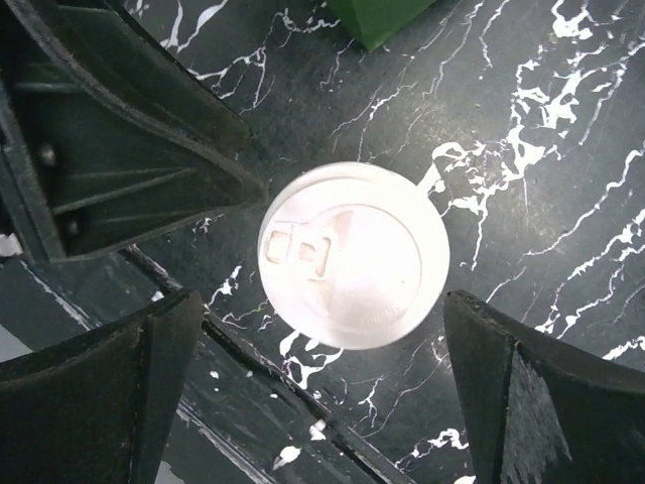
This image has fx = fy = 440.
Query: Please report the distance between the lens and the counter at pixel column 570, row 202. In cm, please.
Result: 29
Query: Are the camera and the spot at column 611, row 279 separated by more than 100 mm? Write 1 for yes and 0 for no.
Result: 1
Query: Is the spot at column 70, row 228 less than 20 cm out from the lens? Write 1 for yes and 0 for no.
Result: 1
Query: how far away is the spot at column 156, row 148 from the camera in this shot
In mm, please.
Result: 155
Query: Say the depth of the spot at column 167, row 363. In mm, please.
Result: 124
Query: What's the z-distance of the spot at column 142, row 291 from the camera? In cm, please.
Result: 36
